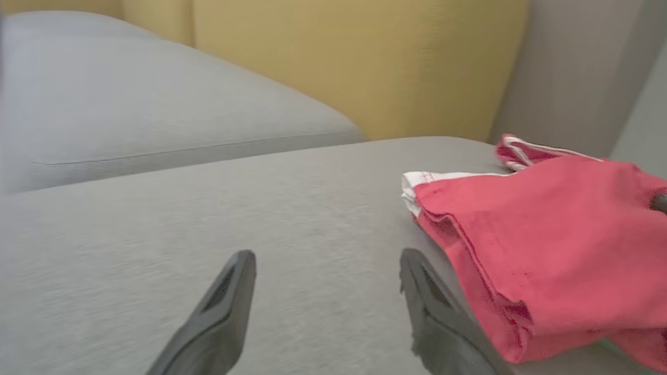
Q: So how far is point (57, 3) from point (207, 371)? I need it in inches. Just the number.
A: 110.0
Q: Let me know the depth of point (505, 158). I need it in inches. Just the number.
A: 16.7
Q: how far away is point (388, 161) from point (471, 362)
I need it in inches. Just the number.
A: 13.9
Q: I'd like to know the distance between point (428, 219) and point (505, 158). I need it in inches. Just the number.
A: 9.3
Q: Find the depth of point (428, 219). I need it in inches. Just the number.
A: 9.2
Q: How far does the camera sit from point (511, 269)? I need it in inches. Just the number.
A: 6.9
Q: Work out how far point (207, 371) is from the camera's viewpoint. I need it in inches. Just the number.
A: 2.6
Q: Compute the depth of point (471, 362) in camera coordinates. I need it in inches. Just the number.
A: 2.7
